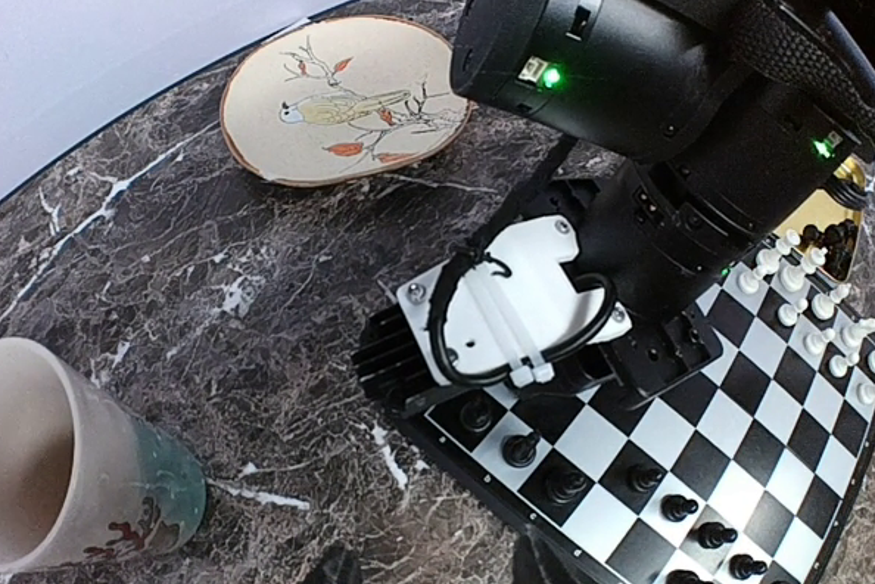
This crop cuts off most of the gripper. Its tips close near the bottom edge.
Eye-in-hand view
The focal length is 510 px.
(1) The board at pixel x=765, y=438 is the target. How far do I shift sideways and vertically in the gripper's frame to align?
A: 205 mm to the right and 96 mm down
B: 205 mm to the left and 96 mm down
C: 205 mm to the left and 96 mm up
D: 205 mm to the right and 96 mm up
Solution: A
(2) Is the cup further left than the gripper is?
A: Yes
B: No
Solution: A
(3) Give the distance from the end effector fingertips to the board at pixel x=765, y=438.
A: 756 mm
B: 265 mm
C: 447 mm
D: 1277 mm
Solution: B
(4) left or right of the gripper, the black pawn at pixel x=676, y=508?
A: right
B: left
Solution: A
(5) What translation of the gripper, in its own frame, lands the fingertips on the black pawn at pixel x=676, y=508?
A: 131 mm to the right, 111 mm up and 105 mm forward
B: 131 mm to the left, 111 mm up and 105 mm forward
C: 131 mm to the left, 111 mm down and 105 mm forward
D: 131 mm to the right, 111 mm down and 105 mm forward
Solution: D
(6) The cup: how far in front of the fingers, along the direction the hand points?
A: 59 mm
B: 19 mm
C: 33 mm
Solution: C
